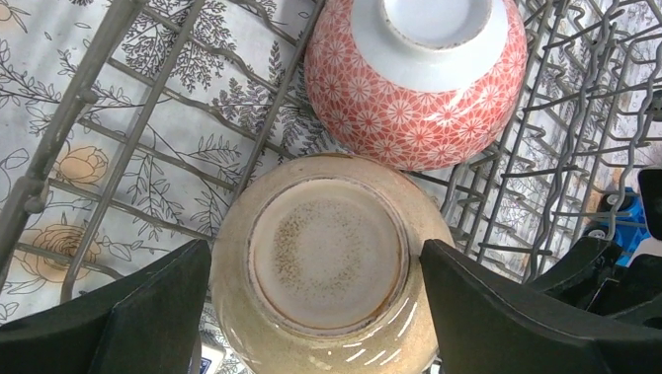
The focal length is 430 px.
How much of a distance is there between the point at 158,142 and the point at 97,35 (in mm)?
53

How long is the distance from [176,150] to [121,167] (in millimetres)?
27

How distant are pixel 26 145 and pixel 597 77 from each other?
1.516 feet

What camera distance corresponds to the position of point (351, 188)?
15.2 centimetres

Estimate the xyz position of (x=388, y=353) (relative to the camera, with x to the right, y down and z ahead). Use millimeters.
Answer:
(20, 59, 149)

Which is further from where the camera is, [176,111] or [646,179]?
[646,179]

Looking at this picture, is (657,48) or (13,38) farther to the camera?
(657,48)

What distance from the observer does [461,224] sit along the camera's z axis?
32.6cm

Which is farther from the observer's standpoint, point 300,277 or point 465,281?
point 300,277

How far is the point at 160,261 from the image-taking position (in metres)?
0.113

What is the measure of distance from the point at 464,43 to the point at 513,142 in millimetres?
202

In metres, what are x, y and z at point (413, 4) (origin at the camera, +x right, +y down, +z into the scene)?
(0.034, -0.077, 0.178)

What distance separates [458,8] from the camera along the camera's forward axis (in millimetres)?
179

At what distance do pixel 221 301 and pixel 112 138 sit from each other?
0.095 meters

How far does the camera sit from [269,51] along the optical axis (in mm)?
229

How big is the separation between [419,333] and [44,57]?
0.187 metres

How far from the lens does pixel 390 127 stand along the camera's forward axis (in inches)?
7.57

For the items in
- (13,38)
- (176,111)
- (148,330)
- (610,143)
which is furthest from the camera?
(610,143)

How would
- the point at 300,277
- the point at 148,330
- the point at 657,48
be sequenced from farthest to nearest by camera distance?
the point at 657,48 → the point at 300,277 → the point at 148,330

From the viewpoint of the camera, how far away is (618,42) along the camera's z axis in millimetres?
429

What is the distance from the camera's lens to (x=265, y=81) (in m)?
0.228

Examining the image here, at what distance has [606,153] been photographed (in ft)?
1.365

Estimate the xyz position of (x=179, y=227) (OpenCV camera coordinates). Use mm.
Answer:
(-76, 20, 210)
